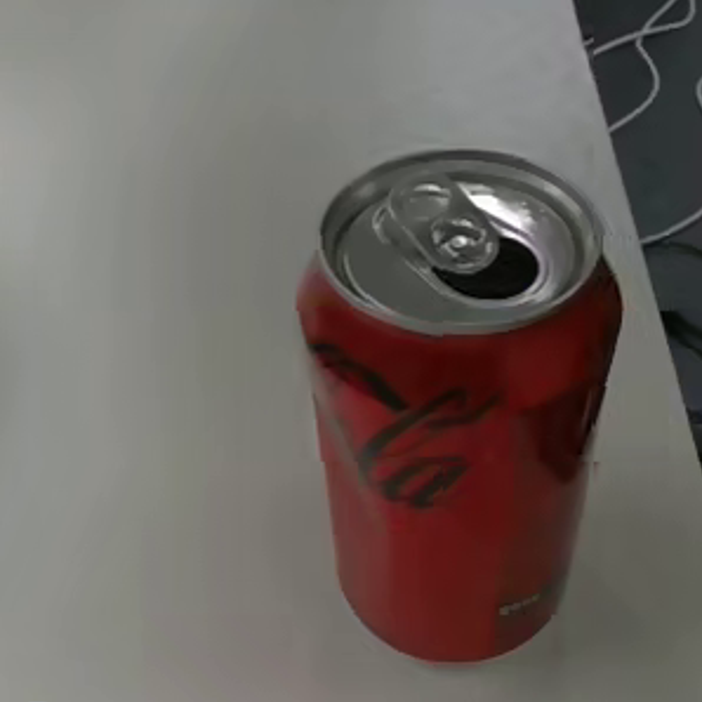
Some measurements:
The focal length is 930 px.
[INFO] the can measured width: 0.061 m
